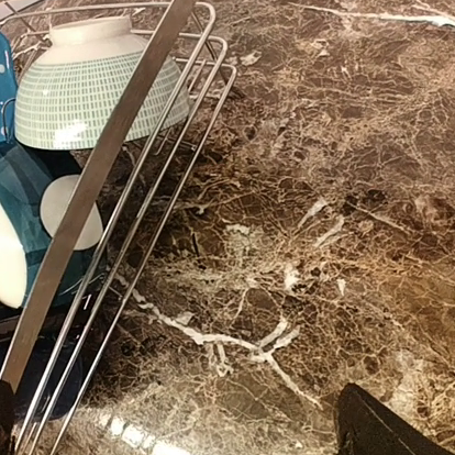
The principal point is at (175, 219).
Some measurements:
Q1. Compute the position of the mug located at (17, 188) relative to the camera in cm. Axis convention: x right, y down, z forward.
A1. (-8.1, -1.6, 18.1)

